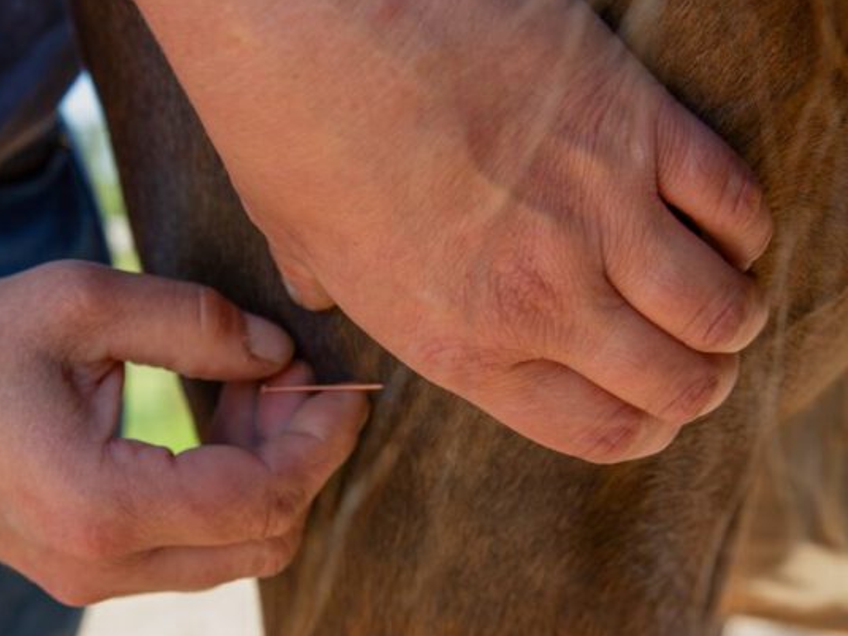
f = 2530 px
- range to the thin metal needle: 0.661 m.
- distance from camera to the surface at 217,522: 0.639 m.
- farther one between the surface at 19,56 and the surface at 487,332: The surface at 19,56.
- depth of the surface at 400,43: 0.546 m.
- real distance the thin metal needle at 313,387 to the surface at 217,522: 0.047 m.
